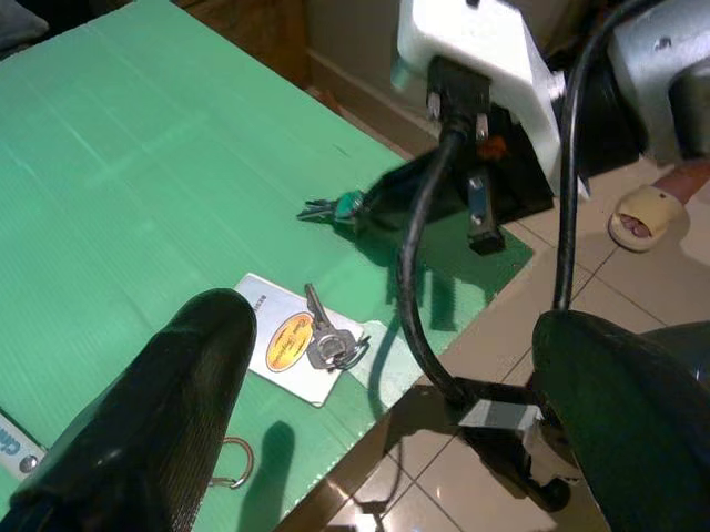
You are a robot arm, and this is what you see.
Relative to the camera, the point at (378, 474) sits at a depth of 76.1 cm.
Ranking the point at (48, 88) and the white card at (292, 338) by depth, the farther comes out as the point at (48, 88).
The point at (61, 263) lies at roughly 28.2 cm from the camera.
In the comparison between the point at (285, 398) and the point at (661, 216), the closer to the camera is the point at (285, 398).
